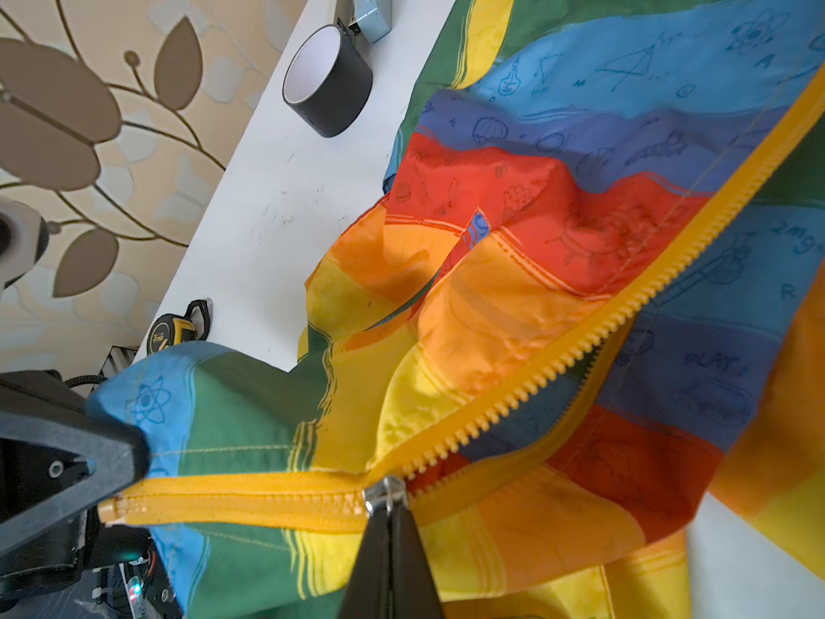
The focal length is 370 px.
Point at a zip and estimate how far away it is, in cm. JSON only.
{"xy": [312, 501], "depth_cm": 11.7}
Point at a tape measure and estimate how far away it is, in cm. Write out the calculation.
Location: (173, 329)
Endpoints: (148, 334), (210, 316)
Size in the image = sqrt((210 - 148)^2 + (334 - 316)^2) = 65 px
Real size ≈ 8.1 cm
Distance = focal length * real size / size in the image = 370 * 8.1 / 65 = 46.1 cm
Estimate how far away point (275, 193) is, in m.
0.447
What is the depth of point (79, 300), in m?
0.544
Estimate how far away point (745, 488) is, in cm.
15.4
